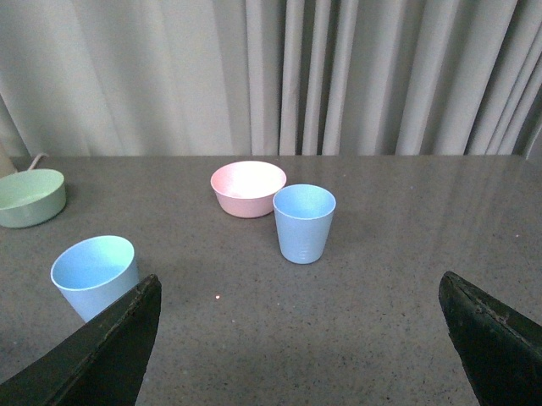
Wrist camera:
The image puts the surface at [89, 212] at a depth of 533 mm.
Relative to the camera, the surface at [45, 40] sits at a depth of 591 mm.
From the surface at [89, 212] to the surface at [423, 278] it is 496 mm.
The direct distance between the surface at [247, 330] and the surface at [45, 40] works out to 615 mm.
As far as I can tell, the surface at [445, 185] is 596 mm from the camera.
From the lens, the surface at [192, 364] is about 321 mm away.
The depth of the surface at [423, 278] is 411 mm.
